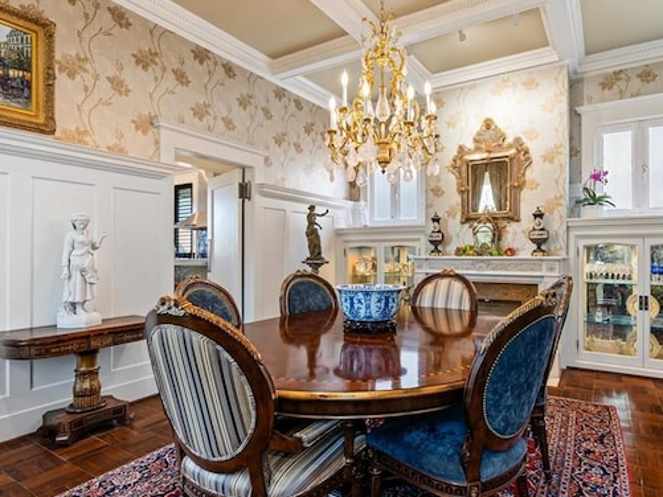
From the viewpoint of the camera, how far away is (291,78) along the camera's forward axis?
14.7 feet

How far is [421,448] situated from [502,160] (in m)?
3.56

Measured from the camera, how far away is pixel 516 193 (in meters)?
4.22

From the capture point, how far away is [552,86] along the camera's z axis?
4.00 m

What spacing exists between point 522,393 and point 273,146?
12.3 ft

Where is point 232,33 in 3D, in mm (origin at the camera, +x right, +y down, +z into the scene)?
(-869, -1909, 3803)

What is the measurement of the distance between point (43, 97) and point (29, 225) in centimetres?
82

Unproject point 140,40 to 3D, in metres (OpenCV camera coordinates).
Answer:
(-1.45, -1.61, 3.35)

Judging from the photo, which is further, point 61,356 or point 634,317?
point 634,317

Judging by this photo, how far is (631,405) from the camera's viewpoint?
3011mm

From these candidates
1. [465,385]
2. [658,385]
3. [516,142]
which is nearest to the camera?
[465,385]

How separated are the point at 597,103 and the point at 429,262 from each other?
7.77 feet

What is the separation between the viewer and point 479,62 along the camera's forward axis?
13.9ft

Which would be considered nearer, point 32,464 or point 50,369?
point 32,464

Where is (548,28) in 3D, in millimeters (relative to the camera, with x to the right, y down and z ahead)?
(1824, -1848, 3384)

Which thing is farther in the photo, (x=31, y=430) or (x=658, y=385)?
(x=658, y=385)

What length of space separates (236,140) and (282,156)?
2.20ft

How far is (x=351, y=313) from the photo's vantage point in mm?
2260

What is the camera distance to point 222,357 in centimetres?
123

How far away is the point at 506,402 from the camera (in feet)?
4.53

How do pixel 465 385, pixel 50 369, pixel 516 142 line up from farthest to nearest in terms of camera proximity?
1. pixel 516 142
2. pixel 50 369
3. pixel 465 385

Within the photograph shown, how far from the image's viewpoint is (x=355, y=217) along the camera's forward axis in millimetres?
5676

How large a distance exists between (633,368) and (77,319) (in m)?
4.54
